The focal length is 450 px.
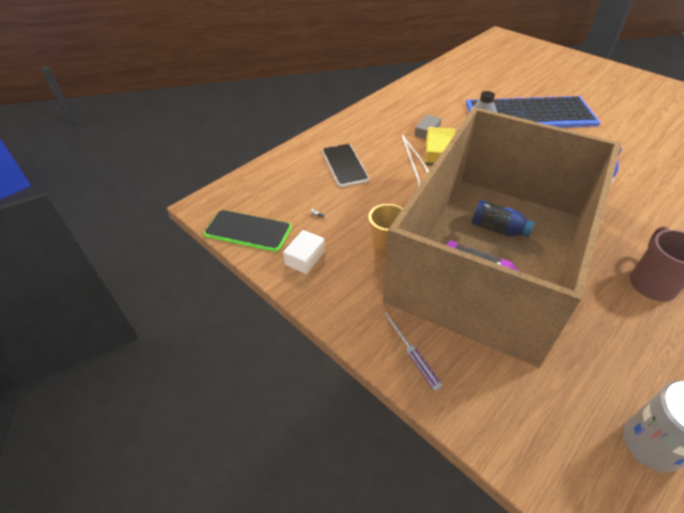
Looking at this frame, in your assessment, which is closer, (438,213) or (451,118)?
(438,213)

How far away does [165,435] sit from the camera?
146.3 cm

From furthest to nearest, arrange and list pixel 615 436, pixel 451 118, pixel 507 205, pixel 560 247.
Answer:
pixel 451 118
pixel 507 205
pixel 560 247
pixel 615 436

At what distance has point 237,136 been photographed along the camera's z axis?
8.632 feet

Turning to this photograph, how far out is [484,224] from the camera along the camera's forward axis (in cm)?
85.4

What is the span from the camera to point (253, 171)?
1022mm

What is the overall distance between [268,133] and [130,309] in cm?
132.1

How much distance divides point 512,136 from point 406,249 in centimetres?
37.4

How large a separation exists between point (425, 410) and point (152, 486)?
1102 mm

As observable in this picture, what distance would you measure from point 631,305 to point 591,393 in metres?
0.198

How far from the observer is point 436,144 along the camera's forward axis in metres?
1.011

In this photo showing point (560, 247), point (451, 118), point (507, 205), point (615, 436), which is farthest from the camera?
point (451, 118)

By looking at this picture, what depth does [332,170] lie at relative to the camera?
100.5 cm

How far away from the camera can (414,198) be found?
689 millimetres

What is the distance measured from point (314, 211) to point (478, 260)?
1.320 ft

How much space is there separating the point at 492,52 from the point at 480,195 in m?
0.704

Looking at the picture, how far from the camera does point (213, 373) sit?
63.32 inches

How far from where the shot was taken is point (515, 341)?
0.666 metres

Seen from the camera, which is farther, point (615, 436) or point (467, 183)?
point (467, 183)

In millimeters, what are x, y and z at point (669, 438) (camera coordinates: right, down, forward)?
(381, 212, 527)

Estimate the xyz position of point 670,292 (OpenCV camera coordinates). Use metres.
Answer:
(0.535, 0.058, 0.739)

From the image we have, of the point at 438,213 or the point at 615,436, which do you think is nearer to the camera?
the point at 615,436

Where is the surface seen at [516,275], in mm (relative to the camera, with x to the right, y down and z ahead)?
(224, 24, 582)
